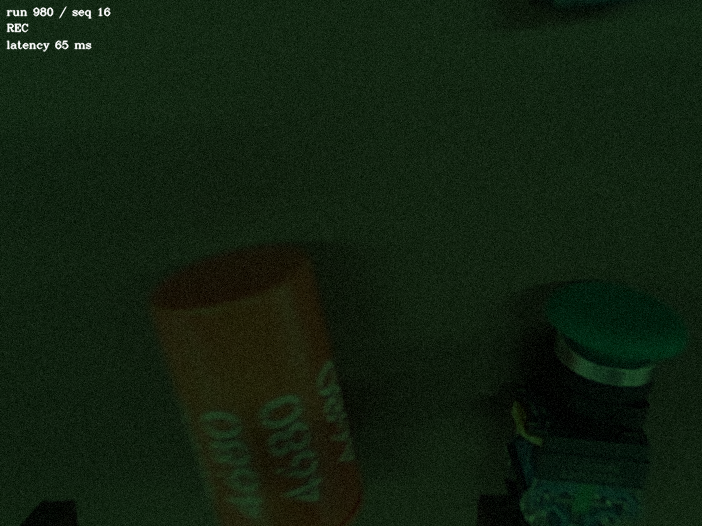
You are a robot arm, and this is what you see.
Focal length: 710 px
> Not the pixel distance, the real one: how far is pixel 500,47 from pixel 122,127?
Pixel 122,127 lies at a distance from pixel 500,47 of about 11.0 cm.
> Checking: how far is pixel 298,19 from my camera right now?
Along the camera's viewing axis, pixel 298,19 is 19.4 cm out.
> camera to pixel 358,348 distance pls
The camera sees pixel 358,348 at a depth of 22.9 cm.
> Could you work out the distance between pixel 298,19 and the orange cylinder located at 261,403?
In the real scene, pixel 298,19 and the orange cylinder located at 261,403 are separated by 10.5 cm, point to point.
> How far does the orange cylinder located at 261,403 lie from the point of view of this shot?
From where the picture was taken, the orange cylinder located at 261,403 is about 18.8 cm away.
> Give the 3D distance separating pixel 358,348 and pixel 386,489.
The straight-line distance between pixel 358,348 and pixel 386,489 is 5.5 cm.
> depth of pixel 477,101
From where the picture was taken, pixel 477,101 is about 20.3 cm away.
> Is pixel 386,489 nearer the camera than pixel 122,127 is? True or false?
false
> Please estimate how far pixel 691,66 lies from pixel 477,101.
The actual distance between pixel 691,66 and pixel 477,101 is close to 6.0 cm.
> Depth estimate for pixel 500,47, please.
In camera coordinates, pixel 500,47 has a depth of 19.8 cm.
